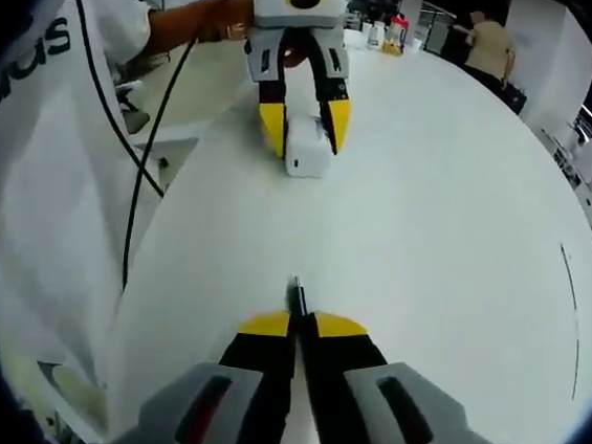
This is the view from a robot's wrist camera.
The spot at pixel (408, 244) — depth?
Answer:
15.6 cm.
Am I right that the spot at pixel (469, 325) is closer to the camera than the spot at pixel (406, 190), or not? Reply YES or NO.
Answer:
YES.
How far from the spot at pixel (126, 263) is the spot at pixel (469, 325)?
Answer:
31.5 cm.
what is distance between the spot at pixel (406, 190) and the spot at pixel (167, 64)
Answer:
383.7 cm.
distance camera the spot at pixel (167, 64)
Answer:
232.0 cm.
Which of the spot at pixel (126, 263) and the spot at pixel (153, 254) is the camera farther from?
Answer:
The spot at pixel (126, 263).
